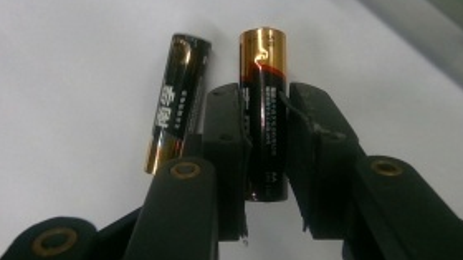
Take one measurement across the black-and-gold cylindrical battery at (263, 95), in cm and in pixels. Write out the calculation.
True size ≈ 4.8 cm
Edge pixels: (262, 29), (265, 201)
Size in pixels = √((265 - 262)² + (201 - 29)²) = 172 px
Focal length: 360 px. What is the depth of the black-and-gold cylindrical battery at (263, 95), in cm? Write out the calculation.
Depth = focal length · true size / size in pixels = 360 · 4.8 / 172 = 10.0 cm
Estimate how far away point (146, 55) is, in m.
0.14
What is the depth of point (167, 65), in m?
0.12
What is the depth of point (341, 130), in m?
0.08
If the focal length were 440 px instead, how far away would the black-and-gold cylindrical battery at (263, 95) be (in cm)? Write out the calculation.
Depth = focal length · true size / size in pixels = 440 · 4.8 / 172 = 12.3 cm
